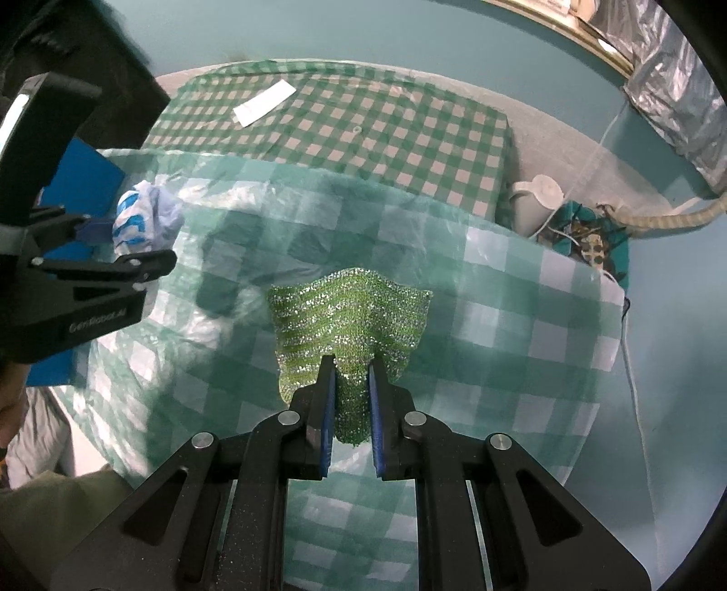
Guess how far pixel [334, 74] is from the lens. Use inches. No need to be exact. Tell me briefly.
About 25 inches from the camera.

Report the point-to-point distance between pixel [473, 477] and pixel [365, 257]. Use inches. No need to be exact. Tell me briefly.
Close to 7 inches.

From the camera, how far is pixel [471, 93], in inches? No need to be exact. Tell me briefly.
22 inches from the camera.

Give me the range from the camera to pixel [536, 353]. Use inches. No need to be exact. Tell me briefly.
Its depth is about 7 inches.

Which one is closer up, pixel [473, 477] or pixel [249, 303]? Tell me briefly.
Pixel [473, 477], it seems.

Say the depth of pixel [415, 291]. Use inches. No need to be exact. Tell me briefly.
About 5 inches from the camera.

